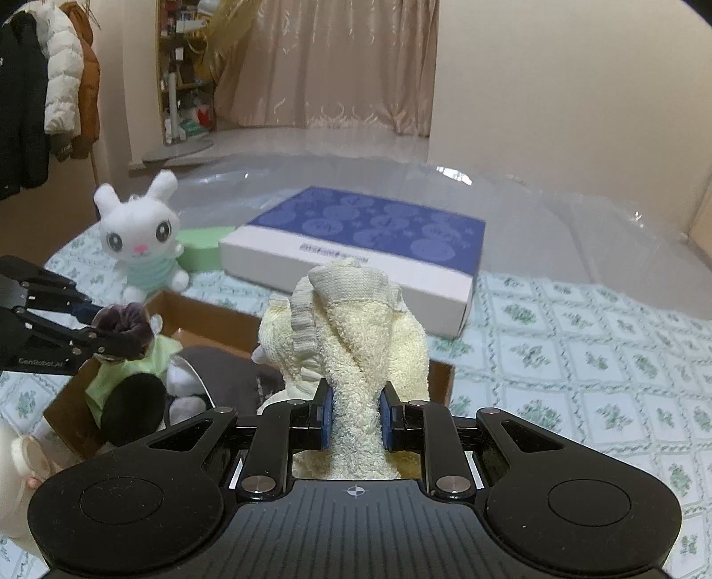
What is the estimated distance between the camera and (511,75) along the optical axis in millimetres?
808

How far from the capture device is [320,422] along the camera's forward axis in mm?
99

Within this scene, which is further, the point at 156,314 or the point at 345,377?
the point at 156,314

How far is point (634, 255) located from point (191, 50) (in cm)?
197.1

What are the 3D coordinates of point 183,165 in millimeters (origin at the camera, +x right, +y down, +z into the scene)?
(-786, -644, 1268)

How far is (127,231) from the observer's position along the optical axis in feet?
1.172

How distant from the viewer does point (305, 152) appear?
1093mm

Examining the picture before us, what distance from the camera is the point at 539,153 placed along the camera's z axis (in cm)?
93.9

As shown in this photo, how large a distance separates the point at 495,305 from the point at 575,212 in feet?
2.056

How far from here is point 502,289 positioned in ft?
1.537

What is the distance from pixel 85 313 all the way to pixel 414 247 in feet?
1.284

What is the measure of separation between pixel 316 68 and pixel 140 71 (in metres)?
0.988

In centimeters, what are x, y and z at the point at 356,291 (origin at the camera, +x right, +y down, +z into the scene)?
(0.0, -0.7, 14.9)

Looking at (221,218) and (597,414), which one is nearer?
(597,414)

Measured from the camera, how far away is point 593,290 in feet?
1.536

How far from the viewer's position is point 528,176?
3.282ft

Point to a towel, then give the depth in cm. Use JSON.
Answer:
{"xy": [356, 338], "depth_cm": 14.0}

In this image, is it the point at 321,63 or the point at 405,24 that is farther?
the point at 321,63
